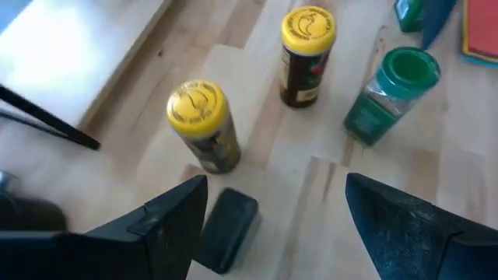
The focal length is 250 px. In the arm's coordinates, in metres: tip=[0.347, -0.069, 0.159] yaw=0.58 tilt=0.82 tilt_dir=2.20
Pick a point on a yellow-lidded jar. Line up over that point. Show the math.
Yellow-lidded jar: pixel (198, 110)
Where the gripper would land: (270, 234)
Offset right in the picture ≈ -0.053 m
Offset up in the picture ≈ 0.076 m
Picture right, in the arm's axes = (cos(yaw), sin(yaw)) = (cos(0.58), sin(0.58)) = (0.836, 0.548)
Picture up, in the arm's axes = (-sin(yaw), cos(yaw)) = (-0.548, 0.836)
Move = offset right * picture right + offset up * picture up = -0.053 * (0.836, 0.548) + 0.076 * (-0.548, 0.836) = (-0.086, 0.034) m
Target = tip + move = (0.347, -0.069) + (-0.086, 0.034) = (0.261, -0.035) m
Length of the move = sqrt((-0.086)^2 + 0.034^2) = 0.092 m
Lined up before the move (within 0.02 m)? 0.092 >= 0.02, so no
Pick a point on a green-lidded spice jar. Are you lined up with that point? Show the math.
Green-lidded spice jar: pixel (408, 73)
Where the gripper would land: (270, 234)
Offset right in the picture ≈ 0.110 m
Offset up in the picture ≈ 0.102 m
Picture right, in the arm's axes = (cos(yaw), sin(yaw)) = (cos(0.58), sin(0.58)) = (0.836, 0.548)
Picture up, in the arm's axes = (-sin(yaw), cos(yaw)) = (-0.548, 0.836)
Move = offset right * picture right + offset up * picture up = 0.110 * (0.836, 0.548) + 0.102 * (-0.548, 0.836) = (0.036, 0.146) m
Target = tip + move = (0.347, -0.069) + (0.036, 0.146) = (0.383, 0.077) m
Length of the move = sqrt(0.036^2 + 0.146^2) = 0.150 m
Lined up (within 0.02 m)? 0.150 >= 0.02, so no
